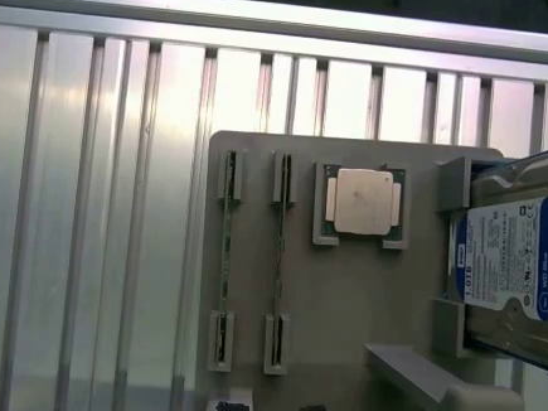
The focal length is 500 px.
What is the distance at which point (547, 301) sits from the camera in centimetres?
23.4

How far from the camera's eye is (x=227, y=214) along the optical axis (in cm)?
33.0

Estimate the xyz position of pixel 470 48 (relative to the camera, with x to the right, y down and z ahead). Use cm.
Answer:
(14.2, -11.3, 37.1)

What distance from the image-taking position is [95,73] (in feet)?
1.15

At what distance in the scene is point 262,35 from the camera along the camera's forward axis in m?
0.36

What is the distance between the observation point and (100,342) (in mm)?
333

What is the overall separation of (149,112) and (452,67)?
0.722 feet

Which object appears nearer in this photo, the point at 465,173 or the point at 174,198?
the point at 465,173

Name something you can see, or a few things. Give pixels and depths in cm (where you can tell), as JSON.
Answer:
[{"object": "ram stick", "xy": [280, 256], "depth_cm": 33.6}, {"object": "holder", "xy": [252, 406]}, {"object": "hard drive", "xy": [533, 261], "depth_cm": 24.6}, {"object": "square silver processor", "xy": [363, 202], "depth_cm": 33.2}]

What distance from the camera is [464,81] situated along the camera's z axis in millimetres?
369

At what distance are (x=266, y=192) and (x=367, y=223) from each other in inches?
2.78

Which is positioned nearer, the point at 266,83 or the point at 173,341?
the point at 173,341

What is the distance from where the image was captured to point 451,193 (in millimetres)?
331

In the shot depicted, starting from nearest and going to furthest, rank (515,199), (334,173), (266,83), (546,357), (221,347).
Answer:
(546,357) < (515,199) < (221,347) < (334,173) < (266,83)

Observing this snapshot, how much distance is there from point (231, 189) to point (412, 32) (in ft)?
0.58

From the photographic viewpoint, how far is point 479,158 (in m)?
0.32

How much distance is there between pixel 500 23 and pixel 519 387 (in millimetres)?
1196

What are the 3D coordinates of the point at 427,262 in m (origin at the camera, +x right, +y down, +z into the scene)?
(0.106, 0.040, 0.345)
